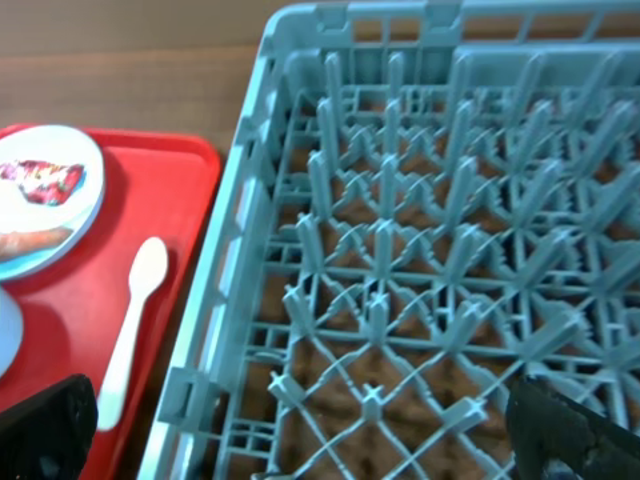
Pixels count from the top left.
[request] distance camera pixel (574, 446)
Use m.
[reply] 0.075
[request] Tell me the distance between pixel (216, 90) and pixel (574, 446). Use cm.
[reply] 49.7
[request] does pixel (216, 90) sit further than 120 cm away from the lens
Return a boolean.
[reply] false
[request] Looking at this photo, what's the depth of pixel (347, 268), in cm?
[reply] 34.9
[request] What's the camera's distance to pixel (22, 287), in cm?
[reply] 39.0
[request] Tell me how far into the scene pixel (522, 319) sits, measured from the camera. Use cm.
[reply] 31.9
